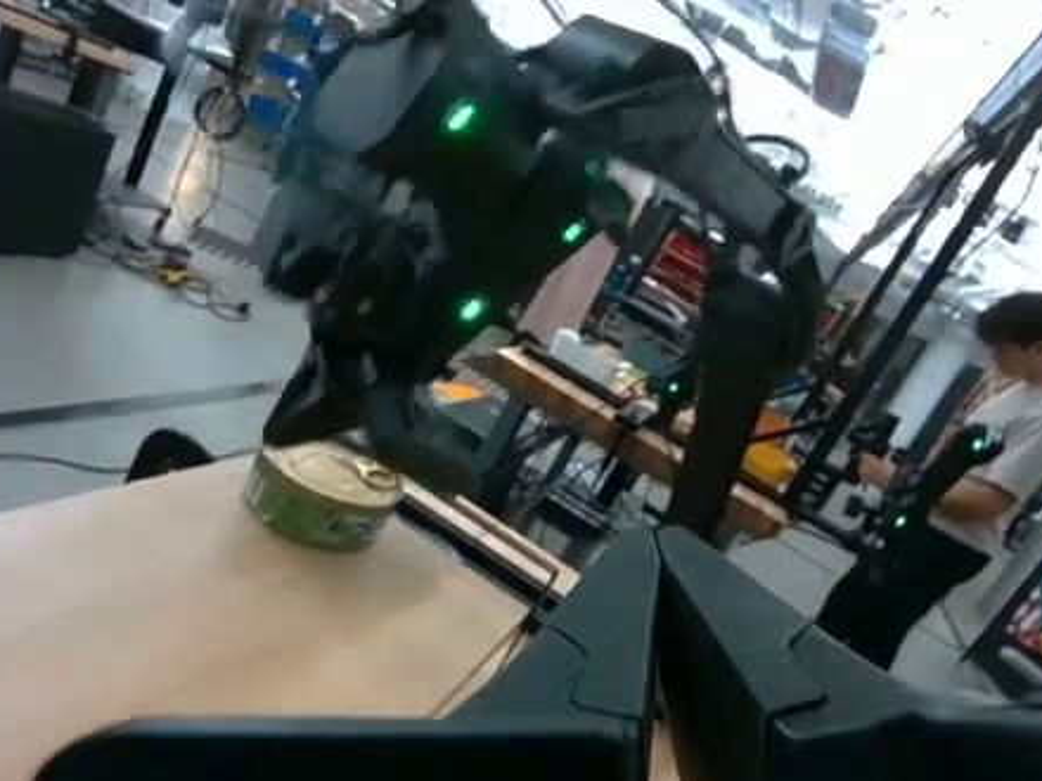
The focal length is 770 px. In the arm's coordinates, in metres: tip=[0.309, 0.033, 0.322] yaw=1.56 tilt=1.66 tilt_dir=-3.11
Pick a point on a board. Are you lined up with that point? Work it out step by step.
Board: at (112, 628)
Where the gripper would land if lowered vertically: below the picture
Error right in the picture ≈ -0.131 m
Error up in the picture ≈ 0.179 m
Picture right, in the arm's axes = (cos(yaw), sin(yaw)) = (cos(1.56), sin(1.56)) = (0.011, 1.000)
Picture up, in the arm's axes = (-sin(yaw), cos(yaw)) = (-1.000, 0.011)
Move = error right * picture right + error up * picture up = -0.131 * (0.011, 1.000) + 0.179 * (-1.000, 0.011) = (-0.180, -0.129) m
Goal = tip + move = (0.309, 0.033) + (-0.180, -0.129) = (0.129, -0.096) m
Distance to move = sqrt((-0.180)^2 + (-0.129)^2) = 0.221 m
Lined up (within 0.02 m)? 0.221 >= 0.02, so no
